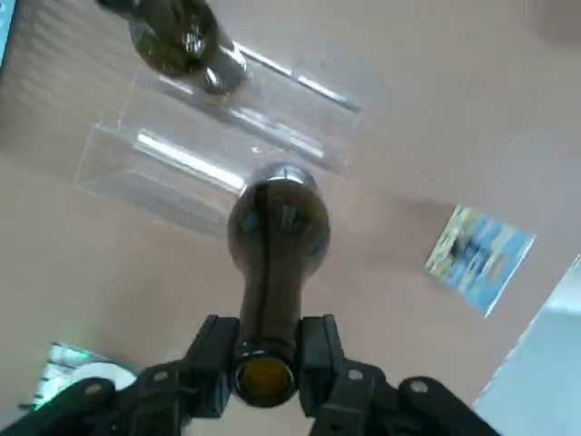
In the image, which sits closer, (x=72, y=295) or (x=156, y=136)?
(x=156, y=136)

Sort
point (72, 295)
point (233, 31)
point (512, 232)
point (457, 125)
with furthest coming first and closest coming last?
point (72, 295), point (457, 125), point (233, 31), point (512, 232)

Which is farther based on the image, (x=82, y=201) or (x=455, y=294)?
(x=455, y=294)

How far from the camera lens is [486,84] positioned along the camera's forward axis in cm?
53.3

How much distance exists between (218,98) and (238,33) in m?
0.095

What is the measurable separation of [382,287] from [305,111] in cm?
32.3

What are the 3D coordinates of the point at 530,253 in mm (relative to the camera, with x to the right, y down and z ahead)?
(413, 56, 606)

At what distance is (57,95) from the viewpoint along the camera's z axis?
510 millimetres

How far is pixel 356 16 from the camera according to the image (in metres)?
0.502

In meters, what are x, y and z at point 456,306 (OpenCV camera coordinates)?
(0.292, 0.152, 0.626)

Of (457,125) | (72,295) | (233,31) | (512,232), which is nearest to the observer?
(512,232)

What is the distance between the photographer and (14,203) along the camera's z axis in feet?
1.791

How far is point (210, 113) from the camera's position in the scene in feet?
1.724

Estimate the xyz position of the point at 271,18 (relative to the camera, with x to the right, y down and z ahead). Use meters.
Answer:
(-0.031, -0.290, 0.498)

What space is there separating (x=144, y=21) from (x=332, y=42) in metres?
0.352

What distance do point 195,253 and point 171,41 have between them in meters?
0.373

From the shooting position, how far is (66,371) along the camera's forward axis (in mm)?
625

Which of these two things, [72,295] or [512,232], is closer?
[512,232]

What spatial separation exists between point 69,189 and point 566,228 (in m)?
0.824

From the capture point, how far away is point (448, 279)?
21.20 inches

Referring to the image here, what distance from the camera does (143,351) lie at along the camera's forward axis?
2.040 feet

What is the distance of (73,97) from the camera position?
1.679 ft

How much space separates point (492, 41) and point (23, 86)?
69.2cm
